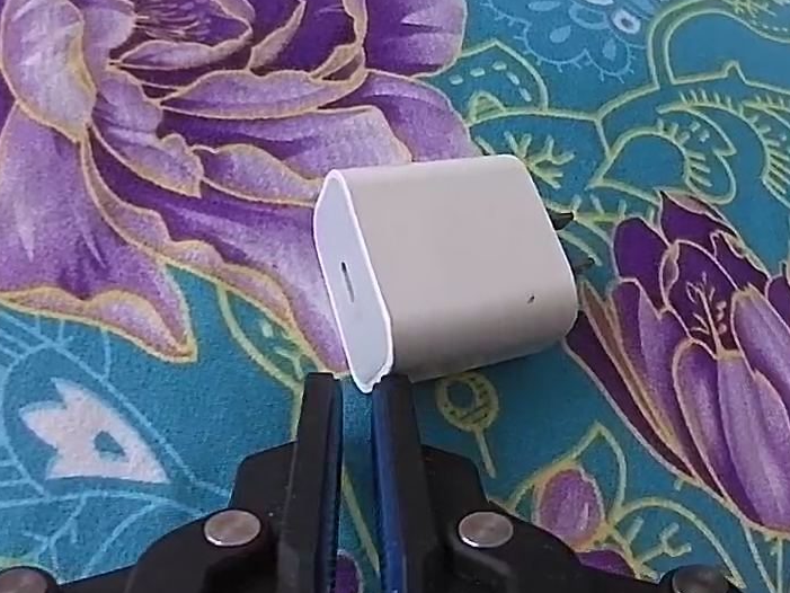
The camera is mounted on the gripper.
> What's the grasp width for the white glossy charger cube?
Looks like 48 mm.
